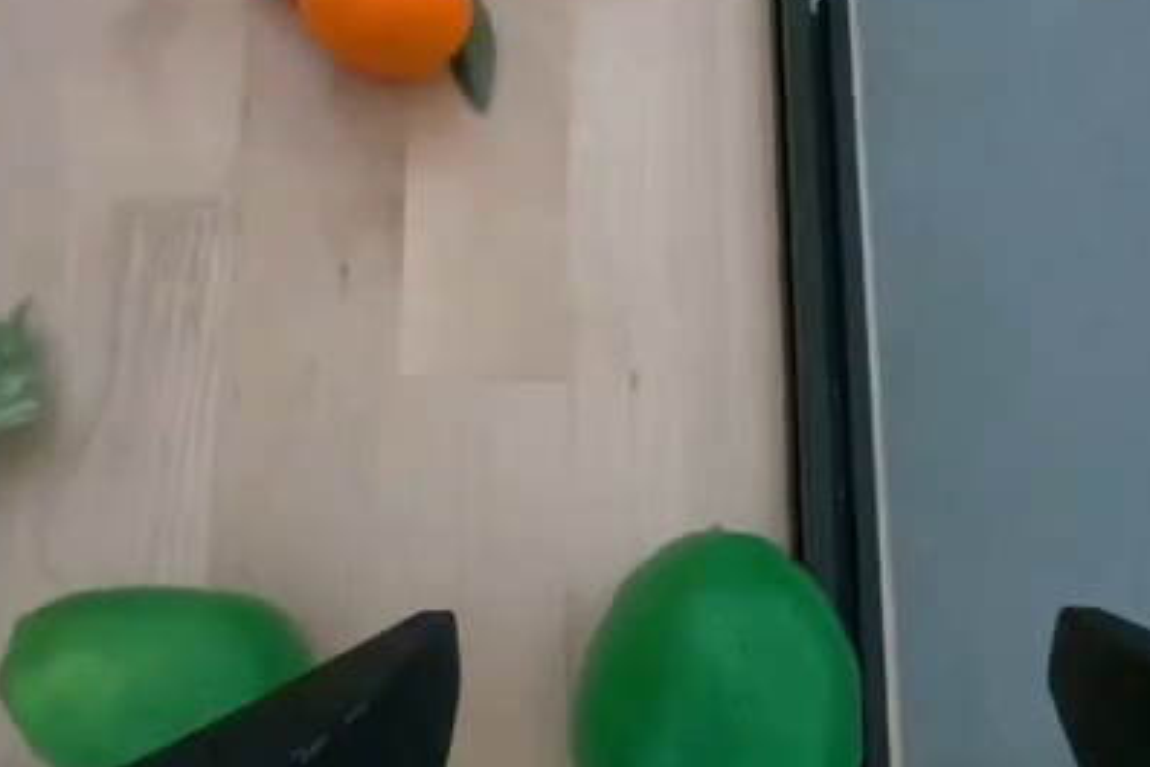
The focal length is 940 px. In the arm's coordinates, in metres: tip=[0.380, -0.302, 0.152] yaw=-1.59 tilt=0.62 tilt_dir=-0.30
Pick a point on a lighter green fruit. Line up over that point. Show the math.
Lighter green fruit: pixel (155, 678)
Spot straight below the gripper: (617, 677)
Error right in the picture ≈ -0.100 m
Error up in the picture ≈ -0.001 m
Picture right, in the arm's axes = (cos(yaw), sin(yaw)) = (cos(-1.59), sin(-1.59)) = (-0.019, -1.000)
Picture up, in the arm's axes = (-sin(yaw), cos(yaw)) = (1.000, -0.019)
Move = error right × picture right + error up × picture up = -0.100 × (-0.019, -1.000) + (-0.001) × (1.000, -0.019) = (0.001, 0.100) m
Goal = tip + move = (0.380, -0.302) + (0.001, 0.100) = (0.381, -0.202) m
Distance to move = √(0.001² + 0.100²) = 0.100 m
Already lined up (within 0.02 m)? 0.100 ≥ 0.02, so no
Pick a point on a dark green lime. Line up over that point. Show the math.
Dark green lime: pixel (718, 719)
Spot straight below the gripper: (617, 677)
Error right in the picture ≈ 0.020 m
Error up in the picture ≈ -0.009 m
Picture right, in the arm's axes = (cos(yaw), sin(yaw)) = (cos(-1.59), sin(-1.59)) = (-0.019, -1.000)
Picture up, in the arm's axes = (-sin(yaw), cos(yaw)) = (1.000, -0.019)
Move = error right × picture right + error up × picture up = 0.020 × (-0.019, -1.000) + (-0.009) × (1.000, -0.019) = (-0.009, -0.020) m
Goal = tip + move = (0.380, -0.302) + (-0.009, -0.020) = (0.371, -0.322) m
Distance to move = √((-0.009)² + (-0.020)²) = 0.022 m
Already lined up (within 0.02 m)? 0.022 ≥ 0.02, so no
